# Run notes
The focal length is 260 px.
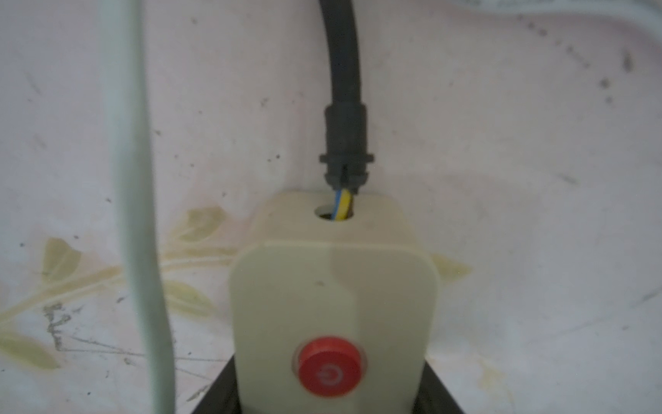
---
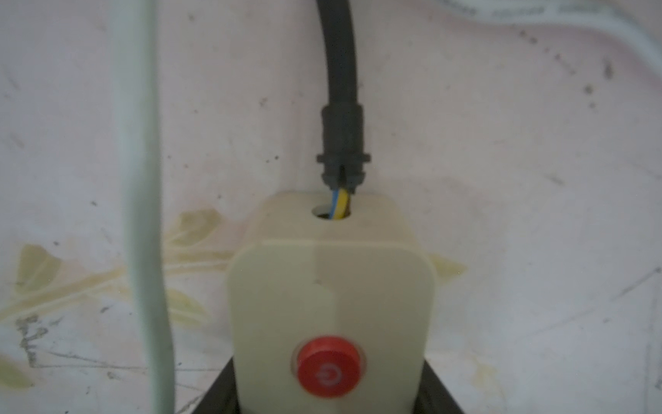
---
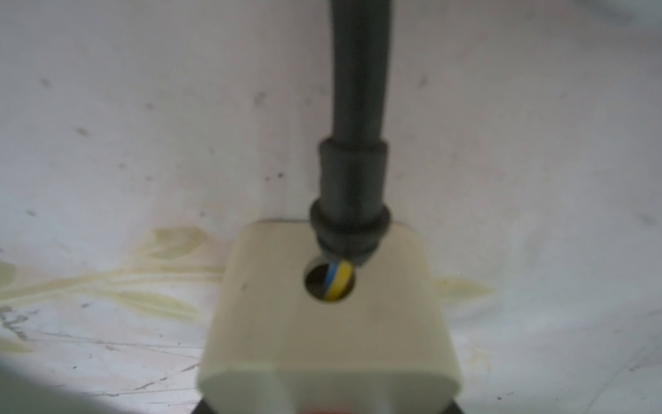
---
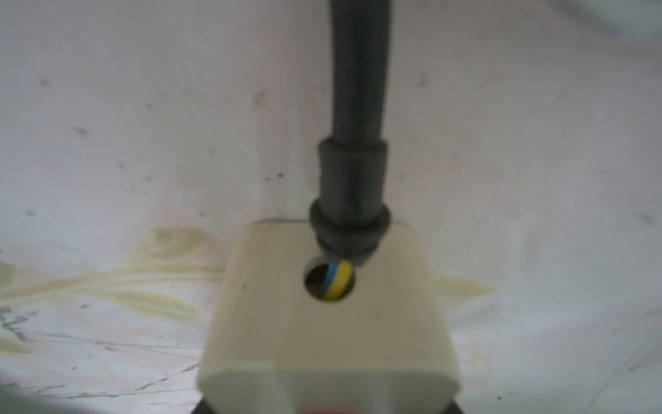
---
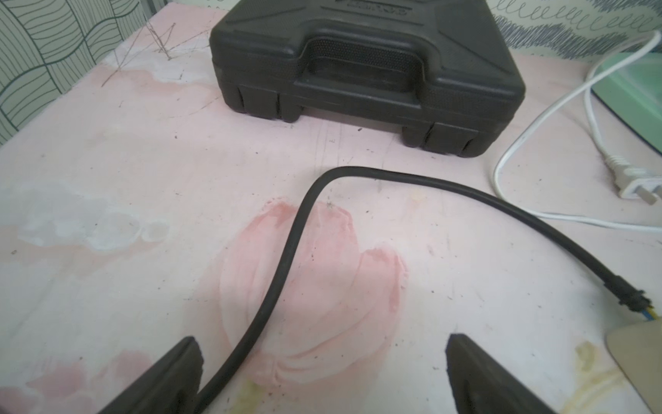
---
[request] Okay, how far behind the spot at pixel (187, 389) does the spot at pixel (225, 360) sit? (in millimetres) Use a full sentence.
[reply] The range offset of the spot at pixel (225, 360) beyond the spot at pixel (187, 389) is 47 mm.
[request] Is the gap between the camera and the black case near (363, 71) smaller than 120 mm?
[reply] no
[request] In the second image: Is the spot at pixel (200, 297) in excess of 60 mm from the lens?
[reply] yes
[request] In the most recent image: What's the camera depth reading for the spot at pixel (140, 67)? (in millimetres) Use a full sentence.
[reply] From where the picture was taken, the spot at pixel (140, 67) is about 275 mm away.
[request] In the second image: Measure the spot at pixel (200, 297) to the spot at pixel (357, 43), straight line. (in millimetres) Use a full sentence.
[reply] In the real scene, the spot at pixel (200, 297) and the spot at pixel (357, 43) are separated by 94 mm, point to point.
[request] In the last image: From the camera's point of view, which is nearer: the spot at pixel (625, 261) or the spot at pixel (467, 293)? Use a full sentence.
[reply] Comparing how far the spot at pixel (625, 261) and the spot at pixel (467, 293) are from the camera, the nearer is the spot at pixel (467, 293).
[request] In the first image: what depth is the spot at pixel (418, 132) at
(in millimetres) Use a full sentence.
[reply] The distance between the lens and the spot at pixel (418, 132) is 76 mm.
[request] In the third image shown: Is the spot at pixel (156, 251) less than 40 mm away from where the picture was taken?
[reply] no
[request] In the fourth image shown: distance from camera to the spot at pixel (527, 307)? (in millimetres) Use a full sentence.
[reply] Seen from the camera, the spot at pixel (527, 307) lies at a depth of 87 mm.
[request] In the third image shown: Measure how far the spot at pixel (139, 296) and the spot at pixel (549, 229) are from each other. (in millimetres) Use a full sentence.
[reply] The Euclidean distance from the spot at pixel (139, 296) to the spot at pixel (549, 229) measures 116 mm.
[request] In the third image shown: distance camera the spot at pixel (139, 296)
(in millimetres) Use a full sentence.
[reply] Seen from the camera, the spot at pixel (139, 296) lies at a depth of 79 mm.
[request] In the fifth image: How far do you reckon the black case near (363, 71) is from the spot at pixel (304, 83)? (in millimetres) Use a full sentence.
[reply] A string stretched from the black case near (363, 71) to the spot at pixel (304, 83) would measure 51 mm.
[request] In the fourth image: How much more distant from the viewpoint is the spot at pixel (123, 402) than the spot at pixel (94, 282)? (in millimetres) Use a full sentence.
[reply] Depth-wise, the spot at pixel (123, 402) exceeds the spot at pixel (94, 282) by 70 mm.
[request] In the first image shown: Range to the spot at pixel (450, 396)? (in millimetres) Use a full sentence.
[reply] The range from the camera to the spot at pixel (450, 396) is 67 mm.
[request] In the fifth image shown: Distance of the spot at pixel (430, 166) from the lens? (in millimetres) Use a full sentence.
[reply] The distance between the lens and the spot at pixel (430, 166) is 217 mm.
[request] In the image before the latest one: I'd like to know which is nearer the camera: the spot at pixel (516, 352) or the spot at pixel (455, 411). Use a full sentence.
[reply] Of the spot at pixel (516, 352) and the spot at pixel (455, 411), the one in front from the camera's view is the spot at pixel (455, 411).
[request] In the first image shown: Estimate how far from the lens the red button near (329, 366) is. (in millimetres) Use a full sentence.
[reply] Relative to the camera, the red button near (329, 366) sits at a depth of 66 mm.
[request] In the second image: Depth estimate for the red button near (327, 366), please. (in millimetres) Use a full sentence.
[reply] The depth of the red button near (327, 366) is 65 mm.
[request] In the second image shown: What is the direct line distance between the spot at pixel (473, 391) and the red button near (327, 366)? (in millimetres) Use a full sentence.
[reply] From the spot at pixel (473, 391) to the red button near (327, 366) it is 86 mm.
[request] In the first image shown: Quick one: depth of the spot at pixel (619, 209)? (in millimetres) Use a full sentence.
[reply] The image puts the spot at pixel (619, 209) at a depth of 81 mm.
